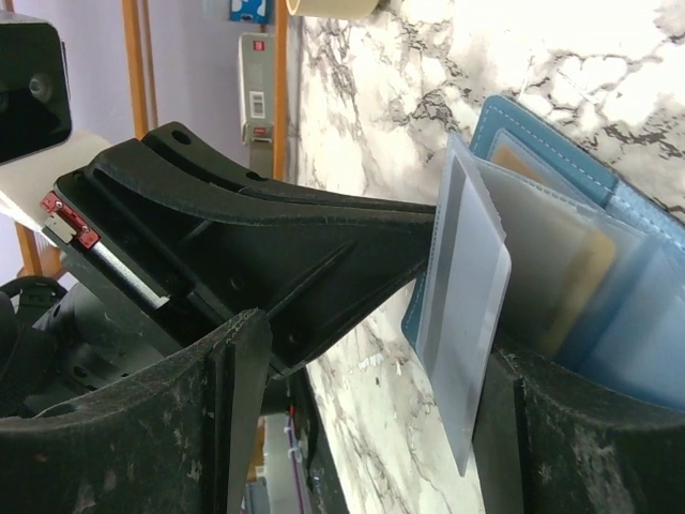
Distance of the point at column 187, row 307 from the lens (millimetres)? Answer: approximately 170 millimetres
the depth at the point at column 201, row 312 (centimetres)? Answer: approximately 17.0 centimetres
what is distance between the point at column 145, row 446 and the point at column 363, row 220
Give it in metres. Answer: approximately 0.104 metres
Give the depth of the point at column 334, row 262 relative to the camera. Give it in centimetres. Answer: approximately 16.7 centimetres
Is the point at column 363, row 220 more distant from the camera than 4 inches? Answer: yes
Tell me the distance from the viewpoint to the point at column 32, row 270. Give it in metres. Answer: approximately 0.557 metres
